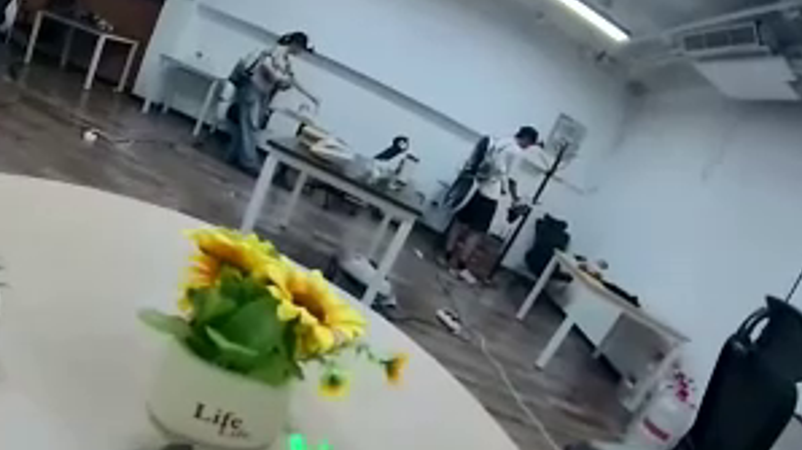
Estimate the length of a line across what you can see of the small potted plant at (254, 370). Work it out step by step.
Actual size ≈ 16.8 cm
Endpoints: (207, 443), (316, 276)
Size in pixels = √((316 - 207)² + (443 - 276)²) = 199 px
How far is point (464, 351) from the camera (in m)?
2.442
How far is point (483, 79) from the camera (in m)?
4.410
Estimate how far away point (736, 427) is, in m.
0.820
